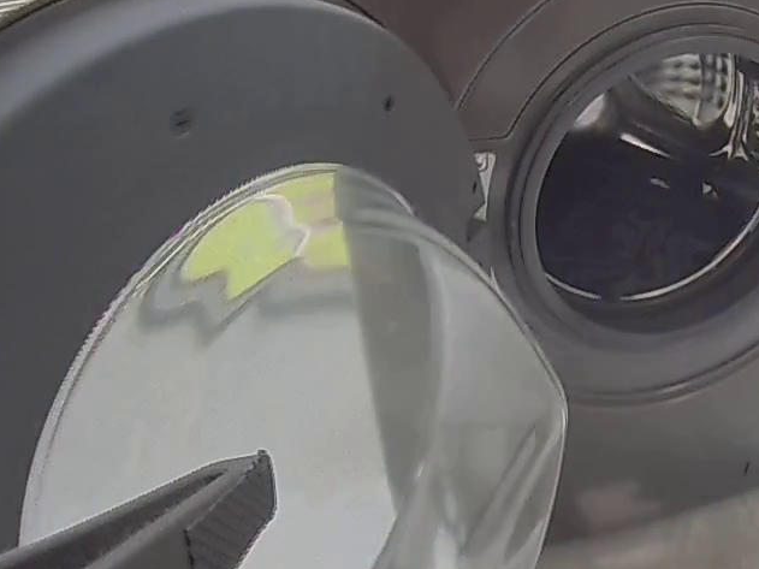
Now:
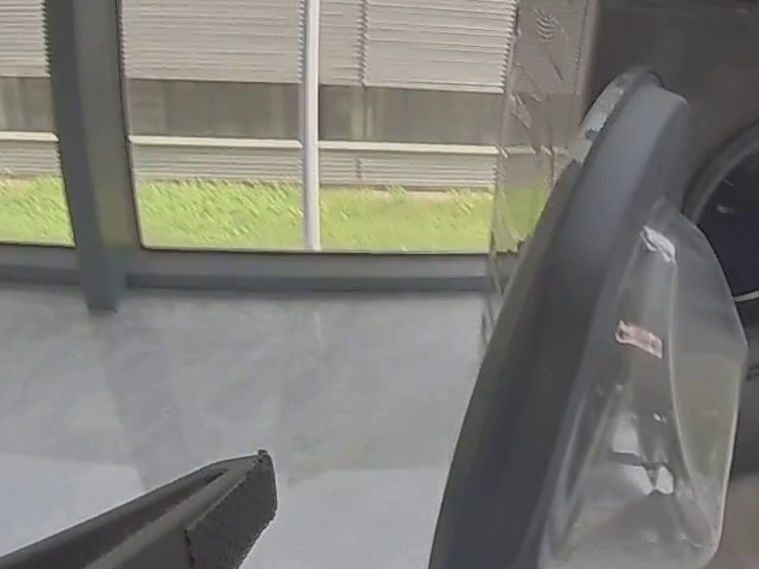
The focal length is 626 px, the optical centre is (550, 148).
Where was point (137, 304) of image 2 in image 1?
hidden
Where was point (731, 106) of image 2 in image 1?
[553, 27]
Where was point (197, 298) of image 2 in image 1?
hidden
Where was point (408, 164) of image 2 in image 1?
hidden
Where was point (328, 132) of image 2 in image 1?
hidden
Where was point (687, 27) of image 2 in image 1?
out of view
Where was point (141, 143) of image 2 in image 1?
hidden
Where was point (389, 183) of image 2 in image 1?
hidden
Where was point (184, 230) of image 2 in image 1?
hidden
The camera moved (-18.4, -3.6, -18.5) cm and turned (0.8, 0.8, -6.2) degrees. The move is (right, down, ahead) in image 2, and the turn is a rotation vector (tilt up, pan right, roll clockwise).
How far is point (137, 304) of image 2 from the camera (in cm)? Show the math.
Same point in image 1: hidden, so can't triangulate
Depth by eye ~ 109.8 cm
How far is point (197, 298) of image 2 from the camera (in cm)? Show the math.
Same point in image 1: hidden, so can't triangulate
Depth by eye ~ 115.8 cm
